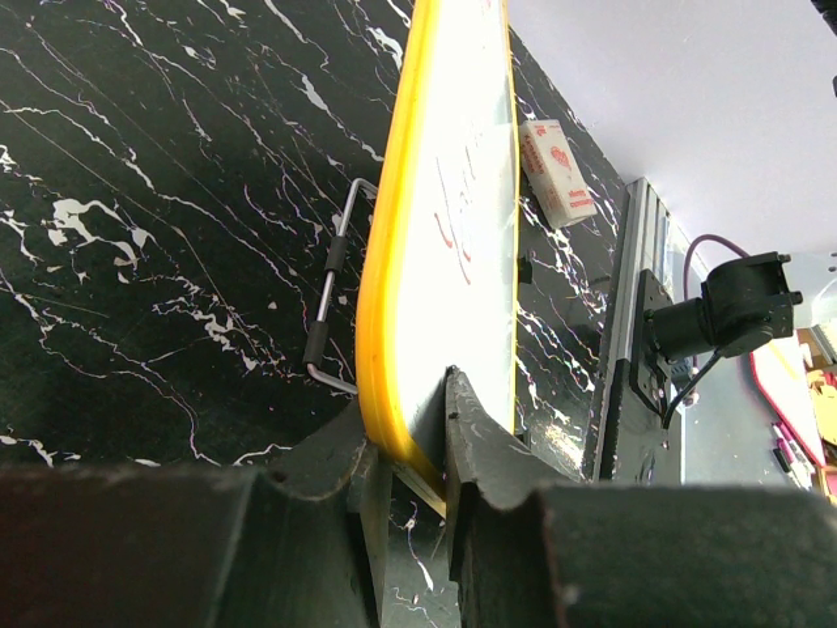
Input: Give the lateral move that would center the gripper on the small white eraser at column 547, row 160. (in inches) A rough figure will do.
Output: right by 5 inches
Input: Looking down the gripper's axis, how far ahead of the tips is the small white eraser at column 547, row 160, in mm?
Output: 383 millimeters
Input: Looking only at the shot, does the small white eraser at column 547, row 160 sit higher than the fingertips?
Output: yes
